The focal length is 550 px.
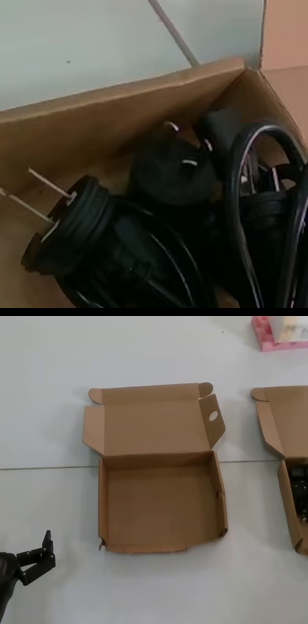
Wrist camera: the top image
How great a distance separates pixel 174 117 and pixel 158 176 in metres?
0.050

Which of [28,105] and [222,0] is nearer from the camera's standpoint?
[28,105]

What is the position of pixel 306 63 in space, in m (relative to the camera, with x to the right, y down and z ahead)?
(0.087, -0.053, 0.306)

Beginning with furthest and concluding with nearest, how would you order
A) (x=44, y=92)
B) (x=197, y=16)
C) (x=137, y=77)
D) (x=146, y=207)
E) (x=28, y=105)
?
(x=197, y=16) > (x=137, y=77) > (x=44, y=92) > (x=146, y=207) > (x=28, y=105)

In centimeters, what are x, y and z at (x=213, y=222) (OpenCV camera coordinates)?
(2.2, 2.5, 20.1)

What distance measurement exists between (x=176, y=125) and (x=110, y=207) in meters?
0.078

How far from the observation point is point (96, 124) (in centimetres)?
20.7

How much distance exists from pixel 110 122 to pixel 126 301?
67mm

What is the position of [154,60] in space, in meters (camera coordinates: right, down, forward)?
(0.001, -0.050, 0.300)

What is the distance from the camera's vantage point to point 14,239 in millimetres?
212

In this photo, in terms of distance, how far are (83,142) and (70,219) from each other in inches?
1.51

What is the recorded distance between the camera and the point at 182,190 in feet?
0.684

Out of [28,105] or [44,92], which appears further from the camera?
[44,92]

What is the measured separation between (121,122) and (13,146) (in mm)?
49

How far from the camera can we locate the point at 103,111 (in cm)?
20.1

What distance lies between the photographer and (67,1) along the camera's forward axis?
290 mm

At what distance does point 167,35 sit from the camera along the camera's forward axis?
1.031ft

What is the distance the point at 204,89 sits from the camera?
245 mm

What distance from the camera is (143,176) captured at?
212 millimetres

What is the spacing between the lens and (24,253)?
20.7 centimetres

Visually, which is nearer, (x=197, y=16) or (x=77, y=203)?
(x=77, y=203)

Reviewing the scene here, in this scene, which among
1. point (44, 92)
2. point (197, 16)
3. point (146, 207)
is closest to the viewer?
point (146, 207)

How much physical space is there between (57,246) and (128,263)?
2.4 centimetres
